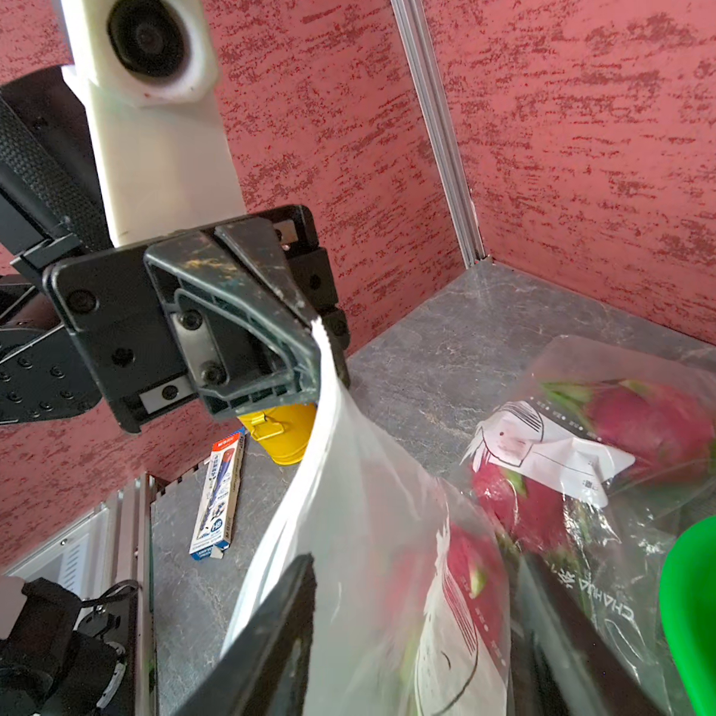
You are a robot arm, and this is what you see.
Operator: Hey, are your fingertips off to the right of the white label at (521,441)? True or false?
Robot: false
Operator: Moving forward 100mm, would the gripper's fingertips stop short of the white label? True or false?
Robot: true
